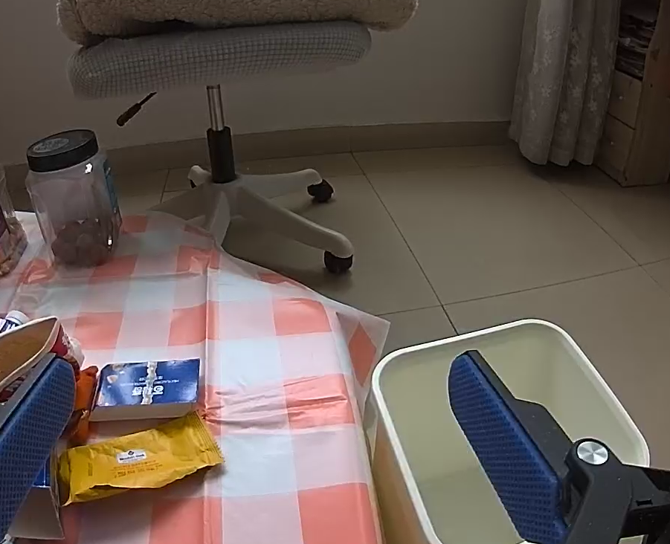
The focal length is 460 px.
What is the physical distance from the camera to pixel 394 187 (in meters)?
1.26

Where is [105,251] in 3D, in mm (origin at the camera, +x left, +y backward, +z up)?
(288, -530, 23)

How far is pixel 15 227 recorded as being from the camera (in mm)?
517

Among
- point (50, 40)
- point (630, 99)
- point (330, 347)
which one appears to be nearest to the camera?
point (330, 347)

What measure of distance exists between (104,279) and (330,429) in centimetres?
32.5

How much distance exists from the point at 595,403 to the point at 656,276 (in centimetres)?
80.0

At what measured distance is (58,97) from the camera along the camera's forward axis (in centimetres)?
113.1

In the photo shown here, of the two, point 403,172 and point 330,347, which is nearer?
point 330,347

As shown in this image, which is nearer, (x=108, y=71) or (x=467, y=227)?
(x=108, y=71)

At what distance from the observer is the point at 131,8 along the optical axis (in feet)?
1.61

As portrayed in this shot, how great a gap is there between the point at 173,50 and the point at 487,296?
727mm

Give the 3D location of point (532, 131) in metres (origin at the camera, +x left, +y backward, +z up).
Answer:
(-0.626, -1.290, 0.415)

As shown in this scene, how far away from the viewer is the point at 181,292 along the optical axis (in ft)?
1.60

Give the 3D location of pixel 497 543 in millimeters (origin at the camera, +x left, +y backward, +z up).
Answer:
(-211, -467, -333)

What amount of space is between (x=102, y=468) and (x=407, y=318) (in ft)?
2.10

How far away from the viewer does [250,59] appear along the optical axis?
0.56 m

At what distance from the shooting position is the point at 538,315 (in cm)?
85.3

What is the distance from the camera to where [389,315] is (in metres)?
0.85

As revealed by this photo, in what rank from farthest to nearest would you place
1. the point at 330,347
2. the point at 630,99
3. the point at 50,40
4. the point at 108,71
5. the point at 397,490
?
the point at 630,99
the point at 50,40
the point at 108,71
the point at 330,347
the point at 397,490

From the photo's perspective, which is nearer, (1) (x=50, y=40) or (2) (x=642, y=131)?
(1) (x=50, y=40)

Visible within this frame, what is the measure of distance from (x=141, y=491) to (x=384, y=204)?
98.5 centimetres

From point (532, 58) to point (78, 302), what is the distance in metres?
1.35

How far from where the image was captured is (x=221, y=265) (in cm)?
52.9
